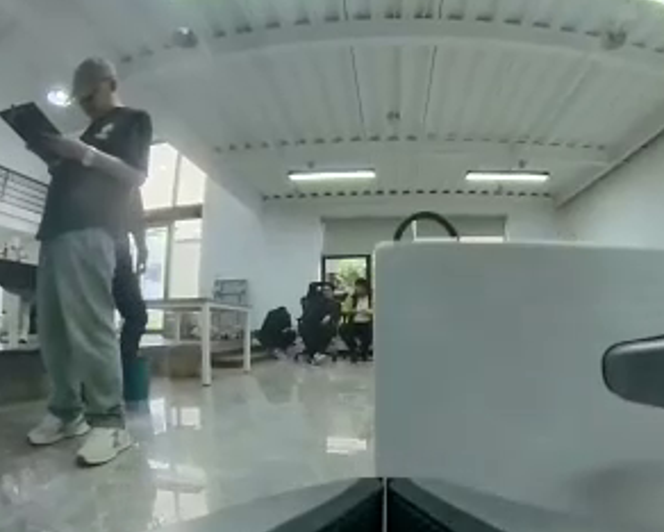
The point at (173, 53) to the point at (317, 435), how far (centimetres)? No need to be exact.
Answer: 336
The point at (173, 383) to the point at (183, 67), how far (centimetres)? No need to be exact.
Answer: 290
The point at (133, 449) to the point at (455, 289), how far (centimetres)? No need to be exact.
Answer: 161
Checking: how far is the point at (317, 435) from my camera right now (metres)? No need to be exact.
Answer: 1.56
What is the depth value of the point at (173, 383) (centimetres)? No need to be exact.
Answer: 309
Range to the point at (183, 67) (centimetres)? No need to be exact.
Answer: 287
